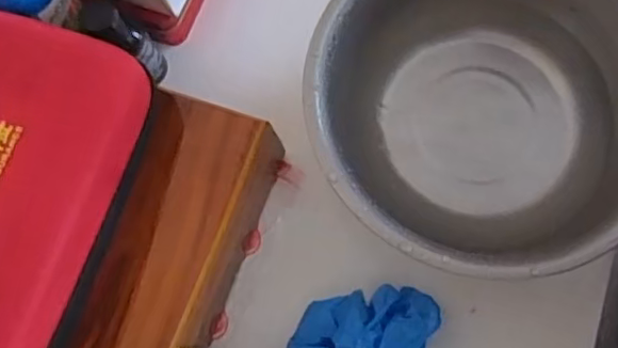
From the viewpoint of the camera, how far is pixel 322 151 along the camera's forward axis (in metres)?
0.34

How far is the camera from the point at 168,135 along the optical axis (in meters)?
0.36

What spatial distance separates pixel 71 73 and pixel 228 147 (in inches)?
3.38

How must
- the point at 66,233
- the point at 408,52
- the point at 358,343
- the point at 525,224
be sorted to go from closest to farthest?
the point at 66,233 < the point at 358,343 < the point at 525,224 < the point at 408,52

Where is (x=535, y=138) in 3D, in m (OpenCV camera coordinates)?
(0.149, -0.023, 0.393)

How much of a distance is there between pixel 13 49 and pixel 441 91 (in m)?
0.25

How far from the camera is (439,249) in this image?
0.32m

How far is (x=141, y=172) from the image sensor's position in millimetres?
354

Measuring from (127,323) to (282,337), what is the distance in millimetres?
91

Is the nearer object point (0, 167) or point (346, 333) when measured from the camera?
point (0, 167)

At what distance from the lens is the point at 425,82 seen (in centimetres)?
41.2

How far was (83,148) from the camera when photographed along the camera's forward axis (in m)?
0.32

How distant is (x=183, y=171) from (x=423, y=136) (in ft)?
0.51

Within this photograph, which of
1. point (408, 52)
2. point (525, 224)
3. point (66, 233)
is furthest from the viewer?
point (408, 52)

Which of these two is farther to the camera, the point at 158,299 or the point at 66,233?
the point at 158,299

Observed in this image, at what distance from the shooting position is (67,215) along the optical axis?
0.31 m

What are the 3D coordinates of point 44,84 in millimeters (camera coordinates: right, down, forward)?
(-128, -44, 320)

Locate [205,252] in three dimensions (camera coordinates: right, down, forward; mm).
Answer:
(-54, 42, 347)

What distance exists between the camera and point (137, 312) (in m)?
0.34

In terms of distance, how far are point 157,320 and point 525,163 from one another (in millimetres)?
238

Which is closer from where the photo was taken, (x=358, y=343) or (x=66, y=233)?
(x=66, y=233)

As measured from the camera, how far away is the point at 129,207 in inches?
13.82

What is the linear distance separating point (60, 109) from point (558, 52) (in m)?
0.30
